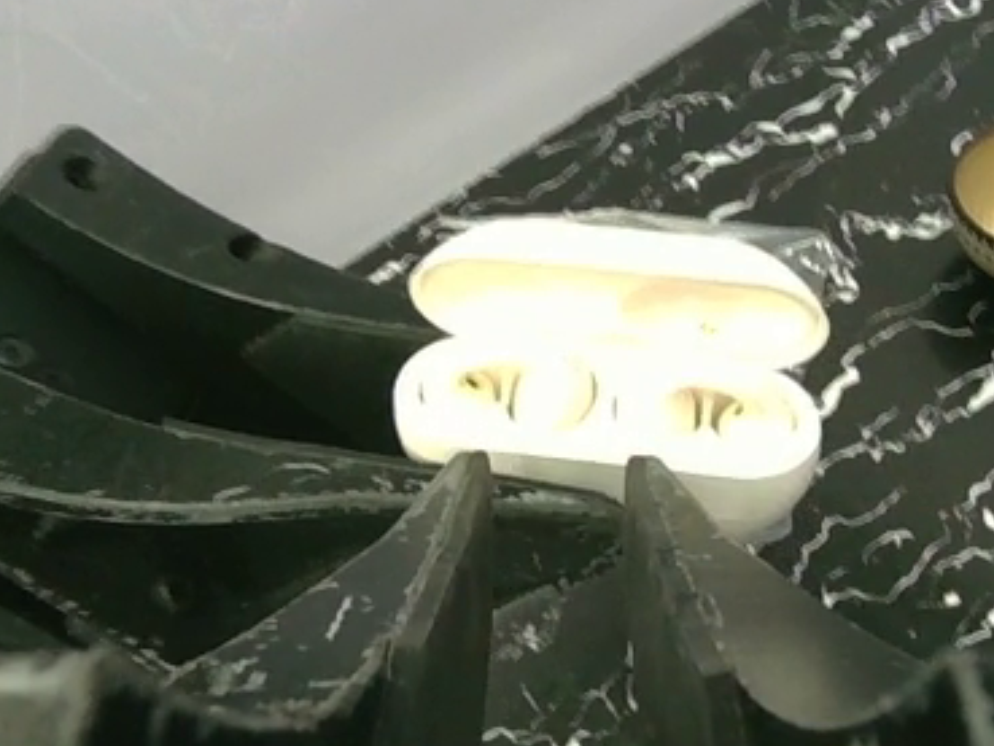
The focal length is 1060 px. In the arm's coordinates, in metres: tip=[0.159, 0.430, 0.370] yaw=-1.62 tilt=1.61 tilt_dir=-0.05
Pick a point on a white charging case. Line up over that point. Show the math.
White charging case: pixel (626, 343)
Spot straight below the gripper: (567, 525)
Error right in the picture ≈ 0.011 m
Error up in the picture ≈ 0.025 m
Picture right, in the arm's axes = (cos(yaw), sin(yaw)) = (cos(-1.62), sin(-1.62)) = (-0.049, -0.999)
Picture up, in the arm's axes = (-sin(yaw), cos(yaw)) = (0.999, -0.049)
Move = error right * picture right + error up * picture up = 0.011 * (-0.049, -0.999) + 0.025 * (0.999, -0.049) = (0.024, -0.012) m
Target = tip + move = (0.159, 0.430) + (0.024, -0.012) = (0.183, 0.418) m
Distance to move = sqrt(0.024^2 + (-0.012)^2) = 0.027 m
Lined up already (within 0.02 m)? 0.027 >= 0.02, so no
